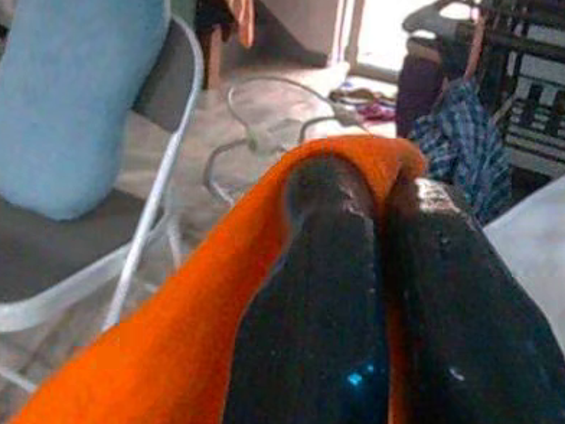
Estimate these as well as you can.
please estimate depth for the spot at pixel column 39, row 110
In cm, please.
Roughly 97.7 centimeters.

What's the range from the camera to the spot at pixel column 280, row 191? In cm, please.
About 9.5 centimeters from the camera.

How far is the spot at pixel column 123, row 387 from the spot at pixel column 39, row 110? In cm, please.
It's about 97.5 centimeters.

i need the depth for the spot at pixel column 123, row 387
In cm, please.
9.8 centimeters, roughly.

Find the distance between the spot at pixel column 159, row 336 and the spot at pixel column 280, row 191. In cm, please.
Around 3.1 centimeters, point to point.

For this image, is the spot at pixel column 141, row 101 less than 140 centimeters away from the camera? Write 1 for yes and 0 for no.
1

Give me the depth of the spot at pixel column 39, row 36. In cm, please.
The spot at pixel column 39, row 36 sits about 98.3 centimeters away.

